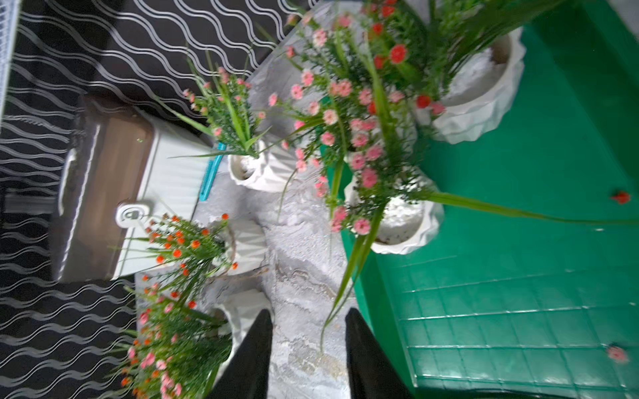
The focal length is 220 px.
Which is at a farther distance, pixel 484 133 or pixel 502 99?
pixel 484 133

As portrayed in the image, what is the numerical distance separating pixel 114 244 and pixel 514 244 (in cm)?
66.4

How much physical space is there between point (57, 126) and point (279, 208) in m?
0.558

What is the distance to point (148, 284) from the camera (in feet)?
2.185

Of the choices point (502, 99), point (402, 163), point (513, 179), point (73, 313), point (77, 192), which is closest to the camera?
point (402, 163)

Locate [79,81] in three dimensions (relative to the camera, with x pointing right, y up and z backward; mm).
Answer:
(-458, 212, -441)

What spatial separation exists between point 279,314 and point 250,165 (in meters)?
0.237

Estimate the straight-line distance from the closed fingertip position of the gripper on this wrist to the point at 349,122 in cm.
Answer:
13.0

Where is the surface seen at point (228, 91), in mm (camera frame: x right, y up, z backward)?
(-102, 120, -276)

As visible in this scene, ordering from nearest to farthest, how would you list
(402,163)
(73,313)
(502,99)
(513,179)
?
(402,163)
(502,99)
(513,179)
(73,313)

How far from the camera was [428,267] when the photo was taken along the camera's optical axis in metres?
0.256

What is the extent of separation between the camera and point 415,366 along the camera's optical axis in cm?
25.5

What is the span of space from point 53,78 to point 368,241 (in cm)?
64.1

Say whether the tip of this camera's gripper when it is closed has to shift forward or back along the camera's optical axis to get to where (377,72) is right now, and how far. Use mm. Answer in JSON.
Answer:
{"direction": "forward", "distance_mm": 62}

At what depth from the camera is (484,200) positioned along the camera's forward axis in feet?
0.769

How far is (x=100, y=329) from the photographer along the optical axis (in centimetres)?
66.8

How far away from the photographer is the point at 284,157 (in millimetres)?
350

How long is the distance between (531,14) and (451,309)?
0.804ft

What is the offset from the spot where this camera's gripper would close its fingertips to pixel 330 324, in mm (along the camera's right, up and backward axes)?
(28, -123, -228)

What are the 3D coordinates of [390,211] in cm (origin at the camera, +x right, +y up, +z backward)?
(7.7, -1.3, -21.4)

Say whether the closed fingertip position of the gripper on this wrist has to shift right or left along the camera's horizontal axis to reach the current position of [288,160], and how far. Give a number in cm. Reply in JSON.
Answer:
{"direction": "left", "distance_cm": 3.7}

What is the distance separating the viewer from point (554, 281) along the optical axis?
0.201 m

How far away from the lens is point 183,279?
31.6 cm

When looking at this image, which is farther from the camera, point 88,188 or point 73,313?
point 73,313

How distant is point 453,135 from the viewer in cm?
23.0

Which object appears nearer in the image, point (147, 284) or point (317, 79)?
point (317, 79)

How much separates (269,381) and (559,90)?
514mm
